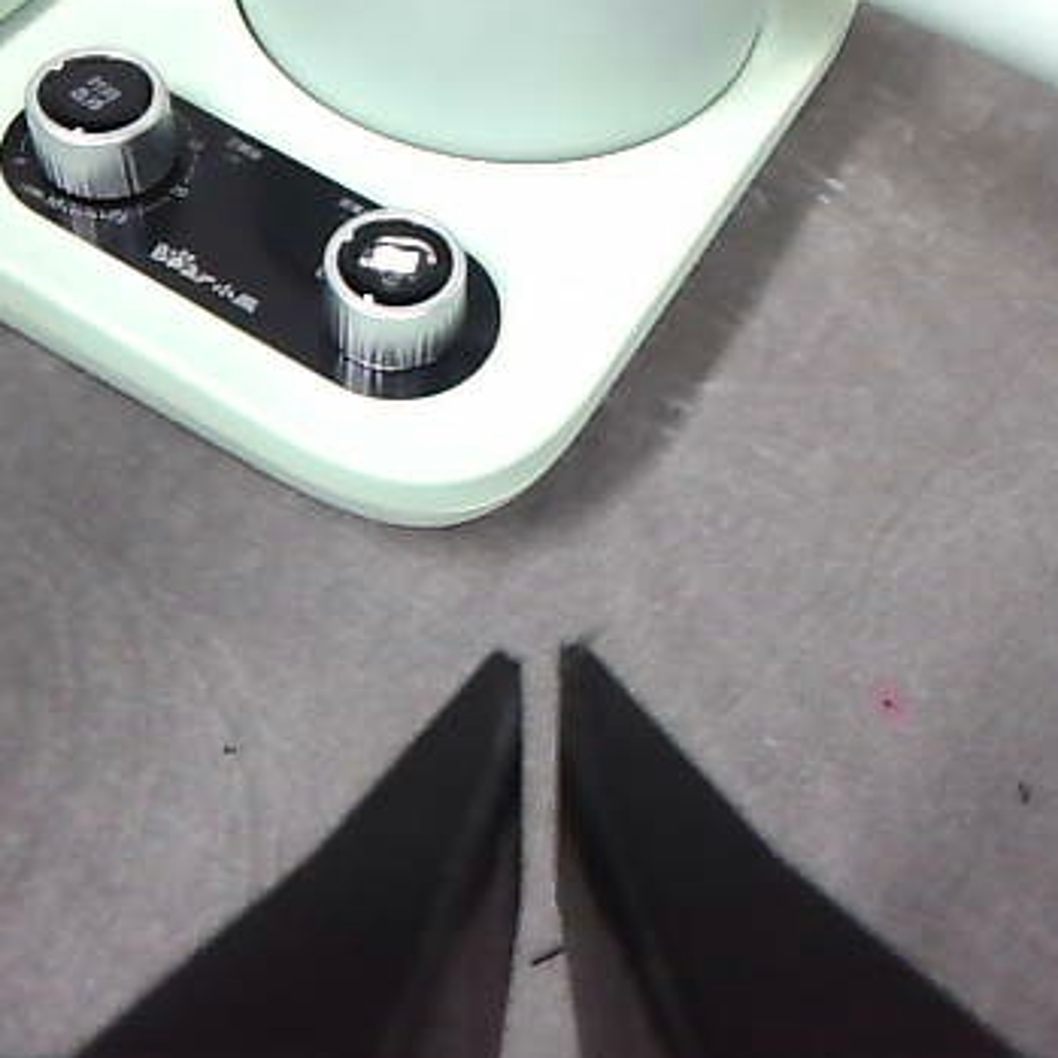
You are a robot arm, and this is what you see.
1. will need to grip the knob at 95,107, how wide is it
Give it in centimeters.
Around 3.3 centimetres across.
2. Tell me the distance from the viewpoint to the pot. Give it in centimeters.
Close to 31.5 centimetres.
